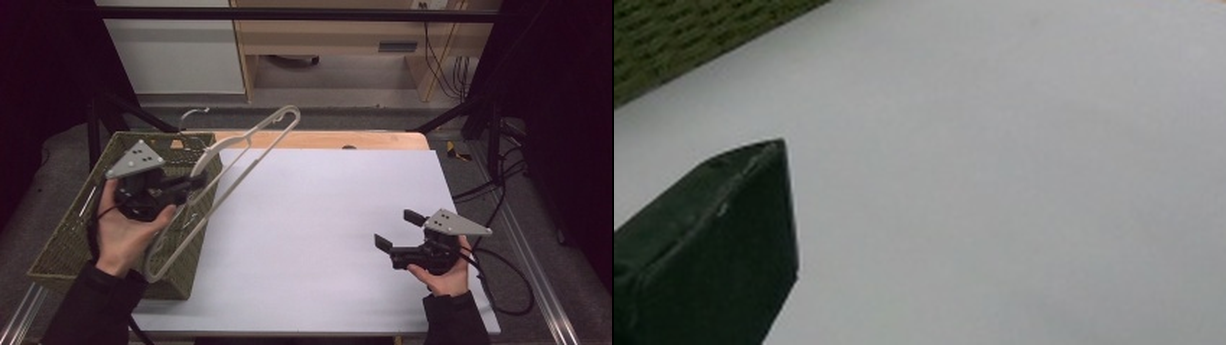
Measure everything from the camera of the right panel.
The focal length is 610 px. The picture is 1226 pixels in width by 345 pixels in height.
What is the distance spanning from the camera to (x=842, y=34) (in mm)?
472

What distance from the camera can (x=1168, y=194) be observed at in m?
0.289

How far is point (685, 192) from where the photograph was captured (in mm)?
80

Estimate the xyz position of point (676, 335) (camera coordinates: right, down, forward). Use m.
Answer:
(-0.025, 0.017, 0.070)

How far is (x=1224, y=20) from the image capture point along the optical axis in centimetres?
39.2

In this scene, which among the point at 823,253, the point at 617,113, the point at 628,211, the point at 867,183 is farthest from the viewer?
the point at 617,113

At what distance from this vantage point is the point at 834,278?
29.5cm

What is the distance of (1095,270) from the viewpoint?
267 mm

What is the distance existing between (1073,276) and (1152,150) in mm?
93

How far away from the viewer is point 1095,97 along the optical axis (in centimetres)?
35.8

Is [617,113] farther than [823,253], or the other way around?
[617,113]

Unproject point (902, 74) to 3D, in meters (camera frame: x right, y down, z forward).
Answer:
(-0.011, -0.067, 0.415)

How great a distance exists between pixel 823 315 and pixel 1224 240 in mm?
182

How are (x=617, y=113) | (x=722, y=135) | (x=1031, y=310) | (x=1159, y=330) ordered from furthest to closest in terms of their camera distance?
1. (x=617, y=113)
2. (x=722, y=135)
3. (x=1031, y=310)
4. (x=1159, y=330)

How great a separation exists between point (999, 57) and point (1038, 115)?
0.072 metres

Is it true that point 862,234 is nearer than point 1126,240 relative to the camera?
No

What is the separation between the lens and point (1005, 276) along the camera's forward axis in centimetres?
27.6

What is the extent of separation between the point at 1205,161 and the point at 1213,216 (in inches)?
1.57

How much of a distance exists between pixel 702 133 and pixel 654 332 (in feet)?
1.177

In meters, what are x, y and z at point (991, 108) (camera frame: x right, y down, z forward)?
(0.045, -0.040, 0.370)

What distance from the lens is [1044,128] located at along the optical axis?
0.347 m

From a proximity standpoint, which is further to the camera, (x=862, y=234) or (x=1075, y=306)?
(x=862, y=234)

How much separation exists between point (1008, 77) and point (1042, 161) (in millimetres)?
85
